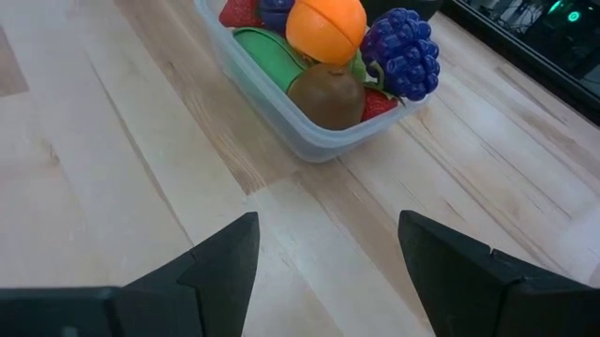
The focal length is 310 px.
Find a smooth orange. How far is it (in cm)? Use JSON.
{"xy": [325, 27], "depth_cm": 18.7}
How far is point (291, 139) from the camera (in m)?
0.21
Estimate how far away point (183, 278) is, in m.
0.06
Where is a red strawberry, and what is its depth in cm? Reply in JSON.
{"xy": [238, 15], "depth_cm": 23.7}
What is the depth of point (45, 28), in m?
0.25
